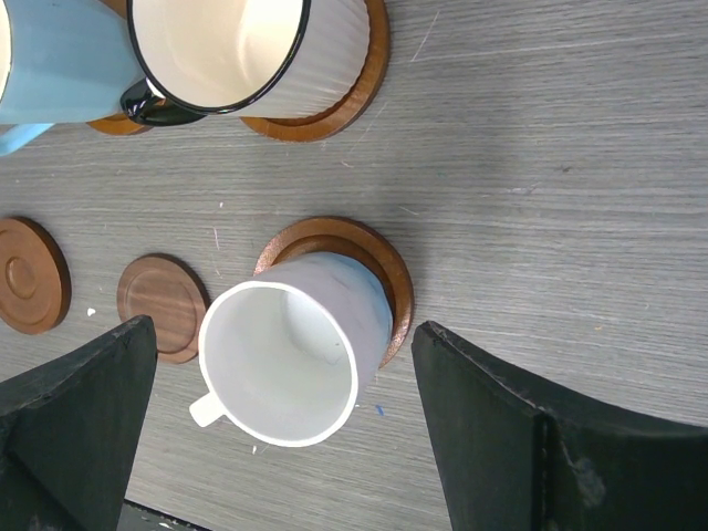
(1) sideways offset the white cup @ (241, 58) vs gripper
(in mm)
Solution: It comes to 27 mm left.
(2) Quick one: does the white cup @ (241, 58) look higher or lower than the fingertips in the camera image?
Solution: In the camera image, the white cup @ (241, 58) appears higher than the fingertips.
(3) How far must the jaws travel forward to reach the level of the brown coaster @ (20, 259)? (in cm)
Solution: Close to 20.3 cm.
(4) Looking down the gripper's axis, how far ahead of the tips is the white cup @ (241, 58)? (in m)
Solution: About 0.198 m, forward only.
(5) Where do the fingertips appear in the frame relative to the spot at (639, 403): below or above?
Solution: The fingertips appear above the spot at (639, 403) in the frame.
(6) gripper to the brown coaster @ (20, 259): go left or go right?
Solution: Left, no doubt.
